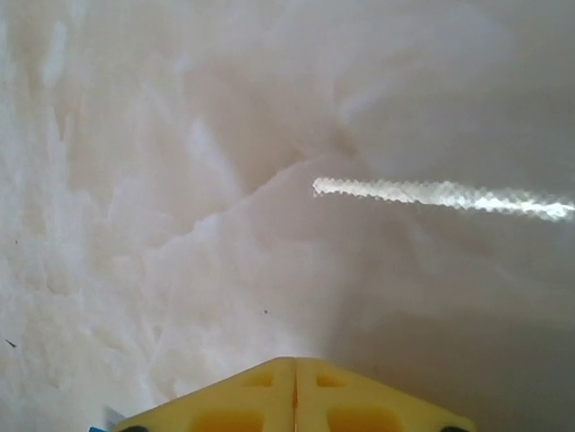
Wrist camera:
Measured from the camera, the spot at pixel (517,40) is 6.9 cm away.
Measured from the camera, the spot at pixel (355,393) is 7.3 cm away.
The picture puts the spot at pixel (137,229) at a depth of 13.8 cm.
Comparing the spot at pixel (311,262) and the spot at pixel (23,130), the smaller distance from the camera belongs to the spot at pixel (311,262).
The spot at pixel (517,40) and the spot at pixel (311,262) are 5.7 cm apart.
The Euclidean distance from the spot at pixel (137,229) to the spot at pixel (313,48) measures 7.9 cm.
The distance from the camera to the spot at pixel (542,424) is 7.3 cm.
